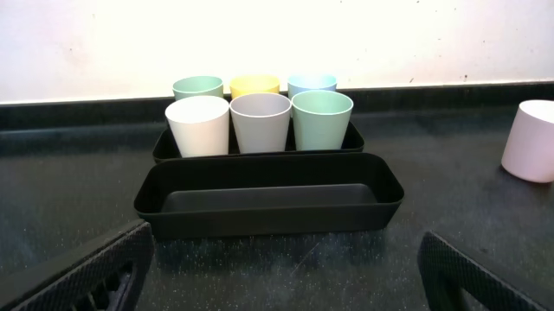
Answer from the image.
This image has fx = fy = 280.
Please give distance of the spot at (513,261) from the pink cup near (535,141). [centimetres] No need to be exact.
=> 17 centimetres
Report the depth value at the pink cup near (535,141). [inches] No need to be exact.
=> 13 inches
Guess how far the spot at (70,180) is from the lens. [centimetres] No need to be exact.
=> 39 centimetres
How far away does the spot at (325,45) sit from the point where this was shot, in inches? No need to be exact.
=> 19 inches
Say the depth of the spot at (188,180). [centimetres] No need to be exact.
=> 35 centimetres
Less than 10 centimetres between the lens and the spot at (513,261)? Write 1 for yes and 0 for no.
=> 0
